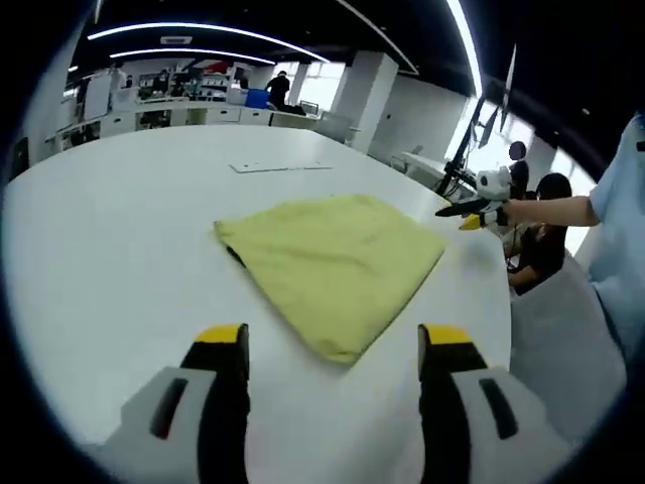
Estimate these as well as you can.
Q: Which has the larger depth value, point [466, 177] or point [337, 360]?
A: point [466, 177]
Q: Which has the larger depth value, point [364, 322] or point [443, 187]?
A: point [443, 187]
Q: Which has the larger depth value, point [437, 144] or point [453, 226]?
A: point [437, 144]
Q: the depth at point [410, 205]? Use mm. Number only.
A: 542
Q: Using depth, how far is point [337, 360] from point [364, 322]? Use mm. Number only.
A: 49
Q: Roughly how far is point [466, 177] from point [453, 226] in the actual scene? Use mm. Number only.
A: 490
